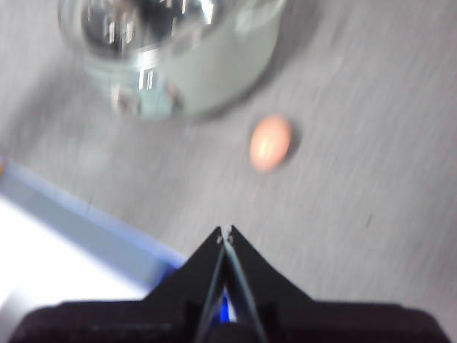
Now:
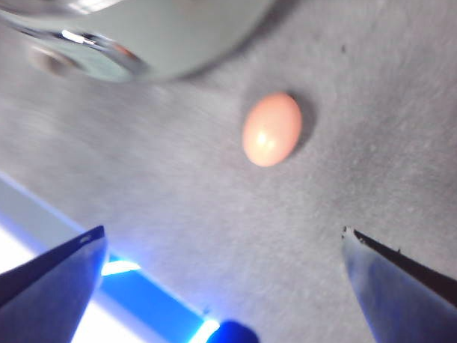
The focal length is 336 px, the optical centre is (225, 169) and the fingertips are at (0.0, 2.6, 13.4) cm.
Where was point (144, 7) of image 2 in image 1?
[196, 60]
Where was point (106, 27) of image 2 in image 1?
[170, 74]
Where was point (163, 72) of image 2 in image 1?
[198, 106]
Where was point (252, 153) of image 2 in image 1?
[257, 158]
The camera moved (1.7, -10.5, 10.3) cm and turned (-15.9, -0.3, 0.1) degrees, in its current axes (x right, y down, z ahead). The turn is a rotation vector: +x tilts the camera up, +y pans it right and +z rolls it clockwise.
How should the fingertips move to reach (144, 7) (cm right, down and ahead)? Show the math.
In image 1: (196, 60)
Lens distortion: small
Corrected for the turn = (196, 60) rotated by (15.9, 0.3, -0.1) degrees = (193, -56)
Disparity in y = -56 - 7 = -63 px
Pixels from centre = -56 - 169 = -225 px
Depth = (focal length · move down - pixels from centre · move ahead) / disparity = (336 · (-10.5) - (-225) · 10.3) / (-63) = (-3528 - (-2317.5)) / (-63) = -1210.5 / (-63) = 19.2 cm
Right of the camera = (x - centre x) · depth / focal length = (144 - 225) · 19.2 / 336 = -4.6 cm
Down from the camera = (y - centre y) · depth / focal length = (7 - 169) · 19.2 / 336 = -9.3 cm
From the fingertips = (right, down, depth) - fingertips = (-4.6, -9.3, 19.2) - (0.0, 2.6, 13.4) = (-4.6, -11.9, 5.8) cm
Between the fingers? no
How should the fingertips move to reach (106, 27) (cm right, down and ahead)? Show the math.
In image 1: (170, 74)
Lens distortion: small
Corrected for the turn = (170, 74) rotated by (15.9, 0.3, -0.1) degrees = (164, -38)
Disparity in y = -38 - 27 = -65 px
Pixels from centre = -38 - 169 = -207 px
Depth = (focal length · move down - pixels from centre · move ahead) / disparity = (336 · (-10.5) - (-207) · 10.3) / (-65) = (-3528 - (-2132.1)) / (-65) = -1395.9 / (-65) = 21.5 cm
Right of the camera = (x - centre x) · depth / focal length = (106 - 225) · 21.5 / 336 = -7.6 cm
Down from the camera = (y - centre y) · depth / focal length = (27 - 169) · 21.5 / 336 = -9.1 cm
From the fingertips = (right, down, depth) - fingertips = (-7.6, -9.1, 21.5) - (0.0, 2.6, 13.4) = (-7.6, -11.7, 8.1) cm
Between the fingers? no
